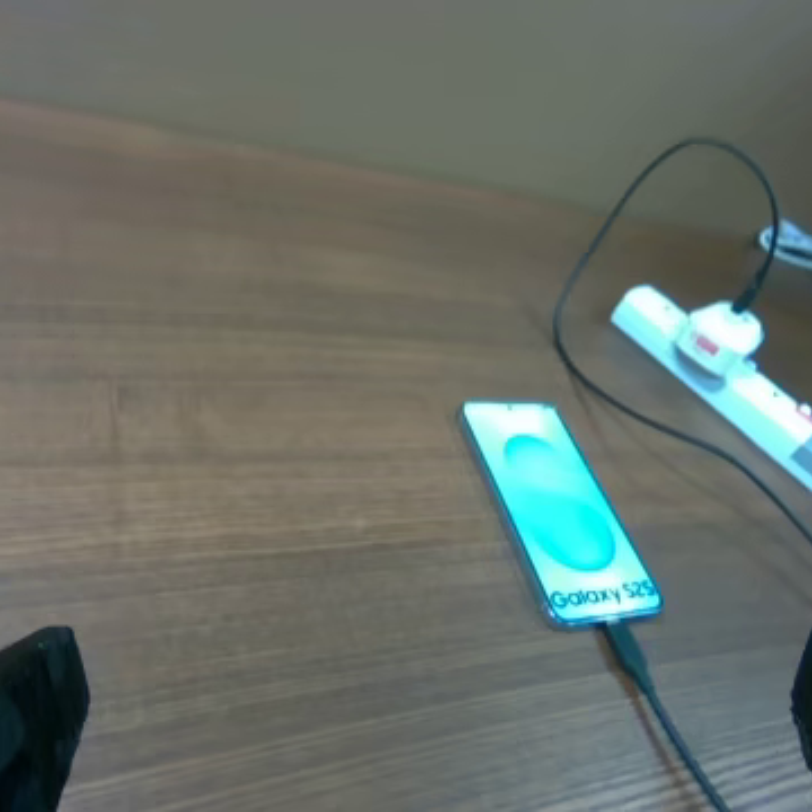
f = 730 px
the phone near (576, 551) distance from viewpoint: 38 cm
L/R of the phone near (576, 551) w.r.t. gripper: right
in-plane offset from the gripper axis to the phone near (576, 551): 7 cm right, 16 cm down
